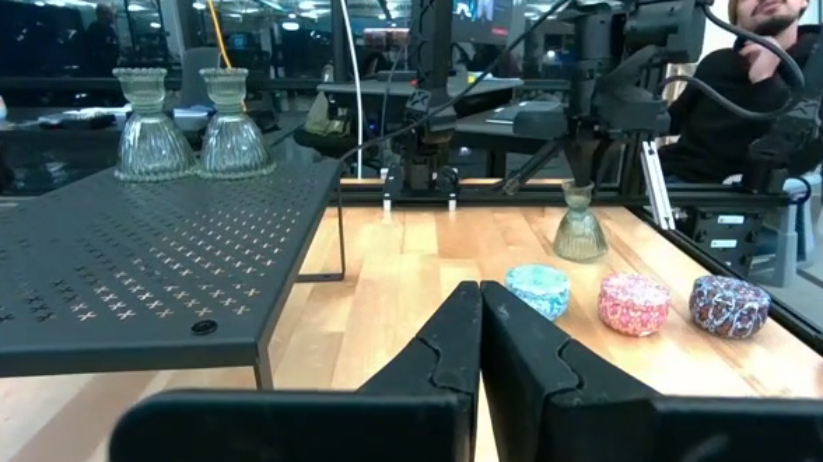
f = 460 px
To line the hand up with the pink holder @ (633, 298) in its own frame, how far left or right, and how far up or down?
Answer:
Right: 171 millimeters, then down: 152 millimeters.
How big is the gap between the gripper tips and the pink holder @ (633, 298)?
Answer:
353 millimeters.
